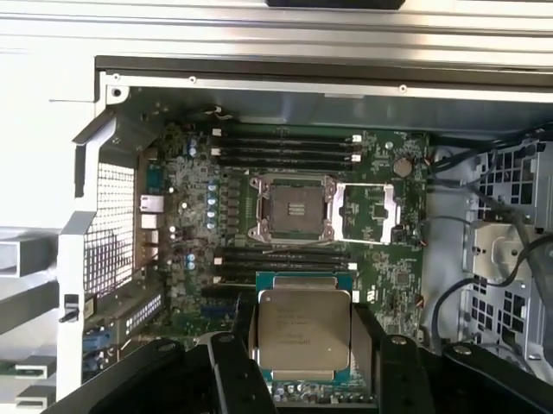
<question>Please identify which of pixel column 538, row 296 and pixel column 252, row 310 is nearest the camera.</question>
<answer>pixel column 252, row 310</answer>
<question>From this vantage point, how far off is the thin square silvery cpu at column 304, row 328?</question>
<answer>15.8cm</answer>
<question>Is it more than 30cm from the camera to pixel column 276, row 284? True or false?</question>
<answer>false</answer>
